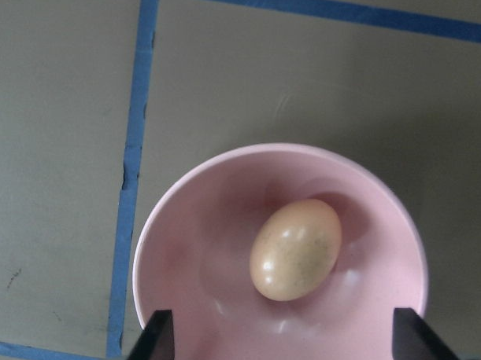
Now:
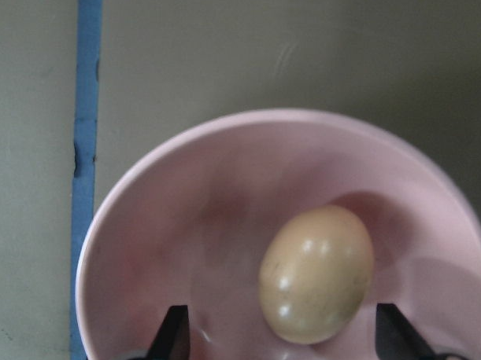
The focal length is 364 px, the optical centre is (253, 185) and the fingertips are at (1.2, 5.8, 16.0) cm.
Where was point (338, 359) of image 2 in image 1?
[311, 316]
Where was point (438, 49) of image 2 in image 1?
[399, 101]
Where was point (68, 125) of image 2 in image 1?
[120, 150]
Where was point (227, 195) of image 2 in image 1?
[235, 201]
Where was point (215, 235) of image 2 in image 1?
[225, 231]
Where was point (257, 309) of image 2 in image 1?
[249, 277]
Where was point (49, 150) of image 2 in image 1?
[104, 169]
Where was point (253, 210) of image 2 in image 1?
[251, 209]
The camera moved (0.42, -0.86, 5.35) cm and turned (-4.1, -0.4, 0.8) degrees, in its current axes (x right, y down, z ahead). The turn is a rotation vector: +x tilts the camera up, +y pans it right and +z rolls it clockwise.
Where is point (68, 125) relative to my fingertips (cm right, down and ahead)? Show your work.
Match in image 1: (120, 150)
Lens distortion: small
With the camera's turn undone = (120, 150) rotated by (4.1, 0.4, -0.8) degrees = (121, 125)
Parallax in x = 121 − 68 = 53 px
Pixels from centre = 121 − 253 = -132 px
Depth = (focal length × move right − pixels from centre × move ahead) ÷ parallax = (364 × 0.42 − (-132) × 5.35) ÷ 53 = (152.88 − (-706.2)) ÷ 53 = 859.08 ÷ 53 = 16.2 cm
Right of the camera = (x − centre x) × depth ÷ focal length = (68 − 253) × 16.2 ÷ 364 = -8.2 cm
Down from the camera = (y − centre y) × depth ÷ focal length = (125 − 185) × 16.2 ÷ 364 = -2.7 cm
Offset = (right, down, depth) − fingertips = (-8.2, -2.7, 16.2) − (1.2, 5.8, 16.0) = (-9.4, -8.5, 0.2) cm
Would the fingertips close on that exact spot? no
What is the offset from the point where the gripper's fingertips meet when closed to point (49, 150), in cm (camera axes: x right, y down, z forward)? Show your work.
Match in image 1: (104, 169)
Lens distortion: small
With the camera's turn undone = (104, 169) rotated by (4.1, 0.4, -0.8) degrees = (106, 145)
Parallax in x = 106 − 49 = 57 px
Pixels from centre = 106 − 253 = -147 px
Depth = (focal length × move right − pixels from centre × move ahead) ÷ parallax = (364 × 0.42 − (-147) × 5.35) ÷ 57 = (152.88 − (-786.45)) ÷ 57 = 939.33 ÷ 57 = 16.5 cm
Right of the camera = (x − centre x) × depth ÷ focal length = (49 − 253) × 16.5 ÷ 364 = -9.2 cm
Down from the camera = (y − centre y) × depth ÷ focal length = (150 − 185) × 16.5 ÷ 364 = -1.6 cm
Offset = (right, down, depth) − fingertips = (-9.2, -1.6, 16.5) − (1.2, 5.8, 16.0) = (-10.4, -7.4, 0.5) cm
Would the fingertips close on that exact spot? no
